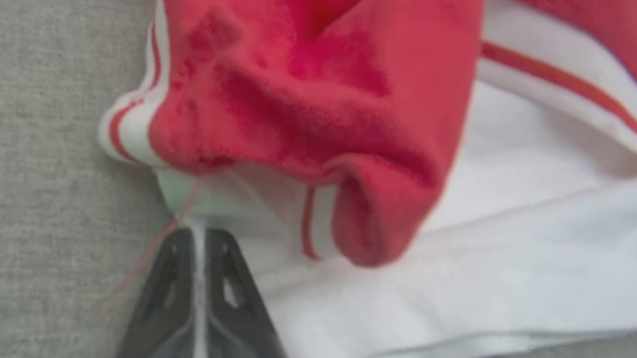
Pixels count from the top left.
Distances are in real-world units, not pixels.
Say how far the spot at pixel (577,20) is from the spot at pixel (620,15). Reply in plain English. Around 0.9 centimeters.
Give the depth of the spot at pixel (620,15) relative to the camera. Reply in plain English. I'd say 12.2 centimeters.
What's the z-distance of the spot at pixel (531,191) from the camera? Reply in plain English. The depth is 12.4 centimeters.
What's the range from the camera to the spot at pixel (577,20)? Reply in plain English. It's roughly 12.1 centimeters from the lens.
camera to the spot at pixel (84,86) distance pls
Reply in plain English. It's roughly 10.6 centimeters from the lens.
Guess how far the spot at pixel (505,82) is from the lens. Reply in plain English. 12.4 centimeters or so.
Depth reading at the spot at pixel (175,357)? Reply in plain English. That's 6.7 centimeters.
